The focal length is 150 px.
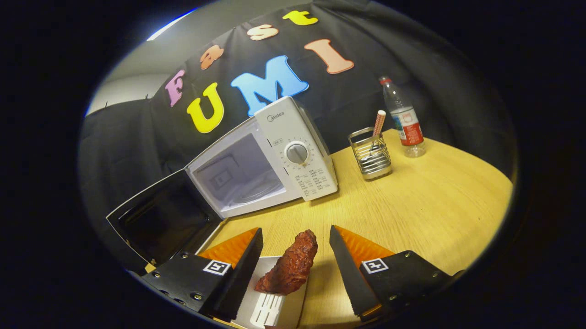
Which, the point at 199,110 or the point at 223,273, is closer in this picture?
the point at 223,273

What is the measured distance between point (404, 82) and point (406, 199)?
71.8 centimetres

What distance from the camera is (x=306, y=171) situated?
11.93 inches

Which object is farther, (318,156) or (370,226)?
(318,156)

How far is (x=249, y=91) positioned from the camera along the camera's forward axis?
0.667 m

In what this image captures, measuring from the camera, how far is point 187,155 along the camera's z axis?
0.852m

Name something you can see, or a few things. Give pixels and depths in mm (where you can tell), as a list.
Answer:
- wooden table [425, 205]
- white plate [270, 301]
- plastic water bottle [405, 119]
- striped straw [379, 123]: 229 mm
- white microwave [274, 155]: 303 mm
- metal wire holder [370, 157]

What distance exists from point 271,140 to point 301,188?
132 mm

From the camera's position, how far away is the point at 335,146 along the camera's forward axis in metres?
0.700

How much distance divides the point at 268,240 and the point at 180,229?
269 mm

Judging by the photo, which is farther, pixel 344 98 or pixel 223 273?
pixel 344 98

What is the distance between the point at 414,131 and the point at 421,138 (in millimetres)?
31

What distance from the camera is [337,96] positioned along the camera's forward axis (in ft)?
1.999

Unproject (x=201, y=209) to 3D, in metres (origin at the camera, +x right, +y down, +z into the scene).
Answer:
(-0.303, 0.140, 0.383)

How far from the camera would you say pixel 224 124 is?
0.756 meters

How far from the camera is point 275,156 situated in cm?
30.4

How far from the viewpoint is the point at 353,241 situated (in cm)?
10.5

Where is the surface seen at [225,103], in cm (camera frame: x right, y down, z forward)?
(-41.5, -43.9, 70.9)
